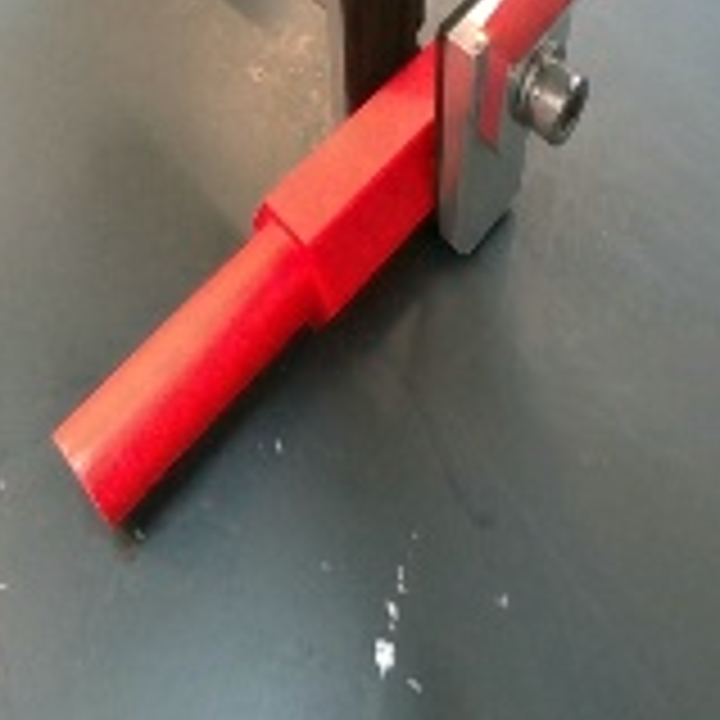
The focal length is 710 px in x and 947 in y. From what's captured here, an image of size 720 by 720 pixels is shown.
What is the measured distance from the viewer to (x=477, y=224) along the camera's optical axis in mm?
140

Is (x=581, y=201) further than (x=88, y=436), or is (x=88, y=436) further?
(x=581, y=201)

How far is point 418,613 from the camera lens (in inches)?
4.54

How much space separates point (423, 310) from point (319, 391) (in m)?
0.02

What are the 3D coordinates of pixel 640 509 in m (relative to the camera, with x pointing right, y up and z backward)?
(0.048, -0.019, -0.121)

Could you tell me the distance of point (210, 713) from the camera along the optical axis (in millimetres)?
110

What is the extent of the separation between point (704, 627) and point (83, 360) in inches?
4.50

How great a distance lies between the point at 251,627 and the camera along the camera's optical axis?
115 mm

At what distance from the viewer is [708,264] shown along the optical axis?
0.14m

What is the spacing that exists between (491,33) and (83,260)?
87 mm

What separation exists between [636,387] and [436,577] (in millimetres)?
47

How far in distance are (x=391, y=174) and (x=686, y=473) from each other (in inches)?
2.65

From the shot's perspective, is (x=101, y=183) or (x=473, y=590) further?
(x=101, y=183)

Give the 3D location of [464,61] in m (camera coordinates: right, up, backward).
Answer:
(0.018, 0.038, -0.117)

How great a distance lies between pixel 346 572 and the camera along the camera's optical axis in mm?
118

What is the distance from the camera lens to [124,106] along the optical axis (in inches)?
6.39

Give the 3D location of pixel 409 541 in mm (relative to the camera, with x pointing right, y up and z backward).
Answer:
(8, -23, -120)

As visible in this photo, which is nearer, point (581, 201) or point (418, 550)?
point (418, 550)

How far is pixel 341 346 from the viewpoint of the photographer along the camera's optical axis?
135 mm

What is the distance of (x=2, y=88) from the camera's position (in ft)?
0.54
